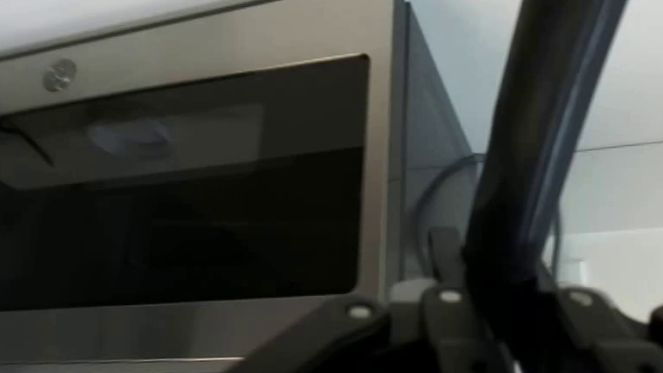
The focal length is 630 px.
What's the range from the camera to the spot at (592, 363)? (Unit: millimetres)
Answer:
The z-distance from the camera to the spot at (592, 363) is 99 millimetres.
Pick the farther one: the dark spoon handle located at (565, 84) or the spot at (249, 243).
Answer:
Between the dark spoon handle located at (565, 84) and the spot at (249, 243), the one lying at greater depth is the spot at (249, 243).
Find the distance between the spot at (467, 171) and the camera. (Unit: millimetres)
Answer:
The z-distance from the camera to the spot at (467, 171) is 631 millimetres.
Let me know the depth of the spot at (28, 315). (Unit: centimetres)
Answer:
The camera is separated from the spot at (28, 315) by 45.6 centimetres.
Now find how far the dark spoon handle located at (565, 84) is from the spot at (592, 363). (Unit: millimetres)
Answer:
From the spot at (592, 363) to the dark spoon handle located at (565, 84) it is 48 millimetres.
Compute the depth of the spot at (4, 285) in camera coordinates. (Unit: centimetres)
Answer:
The depth of the spot at (4, 285) is 48.3 centimetres.
